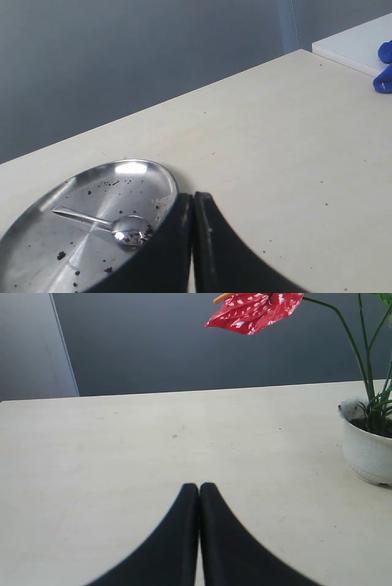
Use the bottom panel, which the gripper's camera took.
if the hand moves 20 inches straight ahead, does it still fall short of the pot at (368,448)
nope
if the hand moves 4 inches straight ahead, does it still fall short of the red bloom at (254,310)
yep
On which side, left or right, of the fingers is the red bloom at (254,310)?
The answer is right.
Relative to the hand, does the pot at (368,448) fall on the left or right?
Confirmed: right.
